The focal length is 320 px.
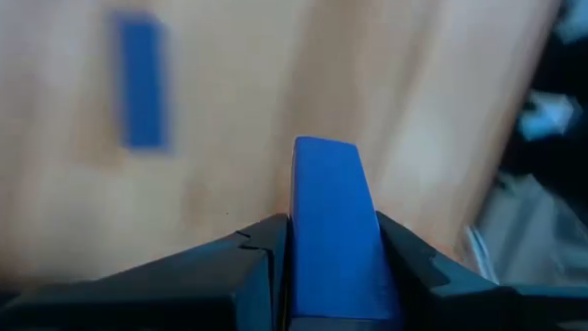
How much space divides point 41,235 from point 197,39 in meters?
0.154

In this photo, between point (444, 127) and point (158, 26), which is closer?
point (158, 26)

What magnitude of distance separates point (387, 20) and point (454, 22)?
0.227ft

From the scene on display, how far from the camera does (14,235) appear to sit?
7.43 inches

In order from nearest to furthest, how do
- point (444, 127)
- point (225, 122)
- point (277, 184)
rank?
point (225, 122) → point (277, 184) → point (444, 127)

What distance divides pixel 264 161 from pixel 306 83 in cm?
6.4

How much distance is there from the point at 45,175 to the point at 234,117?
11.8 centimetres

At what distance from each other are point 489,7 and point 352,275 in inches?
12.30

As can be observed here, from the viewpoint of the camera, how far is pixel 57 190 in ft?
0.633

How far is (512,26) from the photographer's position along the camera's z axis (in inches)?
11.75

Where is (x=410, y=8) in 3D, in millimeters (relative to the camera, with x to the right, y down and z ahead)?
(92, -124, 256)

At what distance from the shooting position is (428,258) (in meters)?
0.072

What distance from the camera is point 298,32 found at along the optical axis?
0.227 meters

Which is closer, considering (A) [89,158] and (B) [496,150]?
(A) [89,158]

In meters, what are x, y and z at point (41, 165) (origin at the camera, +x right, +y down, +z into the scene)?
(-0.148, 0.000, 0.188)

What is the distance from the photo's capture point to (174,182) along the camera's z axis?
21.7 centimetres

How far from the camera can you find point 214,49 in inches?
8.27

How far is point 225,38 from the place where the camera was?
8.30 inches

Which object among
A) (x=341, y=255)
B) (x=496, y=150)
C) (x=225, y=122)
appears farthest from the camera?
(x=496, y=150)

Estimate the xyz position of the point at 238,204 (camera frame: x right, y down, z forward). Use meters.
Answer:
(-0.040, 0.029, 0.236)

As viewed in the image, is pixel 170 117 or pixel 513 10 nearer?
pixel 170 117

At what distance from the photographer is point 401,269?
74 millimetres

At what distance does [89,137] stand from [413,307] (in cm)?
20.0
